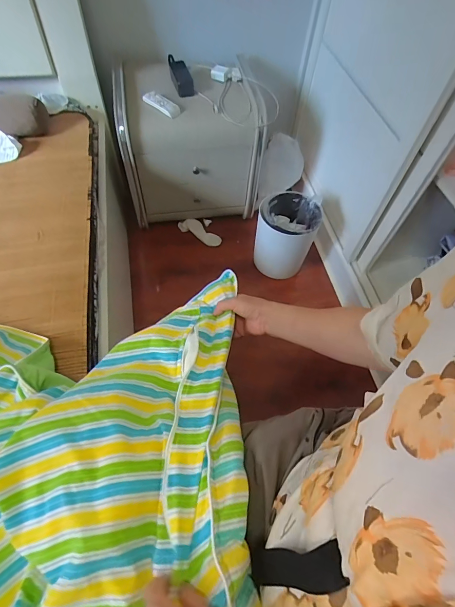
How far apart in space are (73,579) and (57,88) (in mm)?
1322

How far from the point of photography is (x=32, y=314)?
0.708 meters

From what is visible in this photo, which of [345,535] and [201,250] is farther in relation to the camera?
[201,250]

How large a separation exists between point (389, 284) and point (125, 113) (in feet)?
3.777

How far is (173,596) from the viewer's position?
13.54 inches

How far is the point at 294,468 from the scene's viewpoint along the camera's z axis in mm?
413

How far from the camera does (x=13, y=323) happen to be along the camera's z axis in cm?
68.9

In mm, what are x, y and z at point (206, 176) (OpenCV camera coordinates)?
(-77, -466, 1211)

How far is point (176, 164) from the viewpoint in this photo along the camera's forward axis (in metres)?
1.146

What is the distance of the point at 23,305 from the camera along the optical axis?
72.1 cm

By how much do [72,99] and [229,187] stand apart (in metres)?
0.611

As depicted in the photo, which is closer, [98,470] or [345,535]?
[345,535]

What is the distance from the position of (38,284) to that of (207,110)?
0.776 m

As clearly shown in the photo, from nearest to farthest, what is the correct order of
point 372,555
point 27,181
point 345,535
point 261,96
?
1. point 372,555
2. point 345,535
3. point 27,181
4. point 261,96

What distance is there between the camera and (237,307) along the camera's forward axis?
0.571 m

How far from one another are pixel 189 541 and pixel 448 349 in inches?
13.82

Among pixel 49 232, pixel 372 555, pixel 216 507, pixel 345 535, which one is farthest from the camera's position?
pixel 49 232

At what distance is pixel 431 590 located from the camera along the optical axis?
201 mm

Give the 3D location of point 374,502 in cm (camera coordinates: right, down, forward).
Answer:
(10.6, 14.3, 23.6)

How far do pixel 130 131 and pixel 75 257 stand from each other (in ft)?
1.734

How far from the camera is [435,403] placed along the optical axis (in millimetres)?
227

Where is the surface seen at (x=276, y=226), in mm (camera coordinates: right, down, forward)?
(161, -252, 1082)

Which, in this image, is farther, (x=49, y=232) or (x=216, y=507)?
(x=49, y=232)
